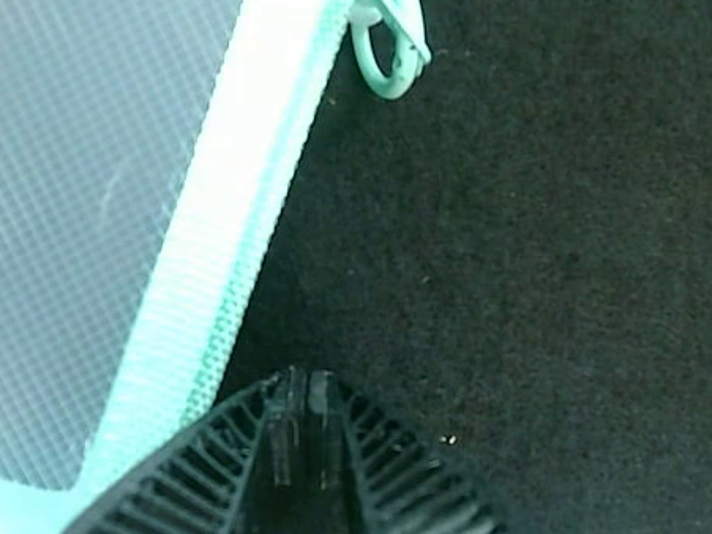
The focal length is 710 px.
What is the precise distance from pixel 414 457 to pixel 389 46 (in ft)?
0.276

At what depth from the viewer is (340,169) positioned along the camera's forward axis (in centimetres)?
14.5

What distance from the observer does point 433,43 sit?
5.79 inches

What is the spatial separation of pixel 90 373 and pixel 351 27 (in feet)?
0.283

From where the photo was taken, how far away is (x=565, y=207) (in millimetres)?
147

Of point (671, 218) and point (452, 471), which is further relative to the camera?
point (671, 218)

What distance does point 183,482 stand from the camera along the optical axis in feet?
0.334

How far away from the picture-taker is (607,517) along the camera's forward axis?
0.474ft

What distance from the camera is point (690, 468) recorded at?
148 mm

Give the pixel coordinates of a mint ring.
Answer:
(385, 19)

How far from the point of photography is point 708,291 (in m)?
0.151

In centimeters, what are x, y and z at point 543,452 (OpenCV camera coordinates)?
(3.7, 3.7, 14.3)

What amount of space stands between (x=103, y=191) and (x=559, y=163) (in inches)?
3.60

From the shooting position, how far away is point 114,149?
0.451ft

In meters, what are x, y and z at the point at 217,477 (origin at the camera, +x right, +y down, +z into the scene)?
(-0.020, 0.031, 0.104)

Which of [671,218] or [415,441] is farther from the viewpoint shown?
[671,218]

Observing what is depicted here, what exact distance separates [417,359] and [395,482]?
4.5cm
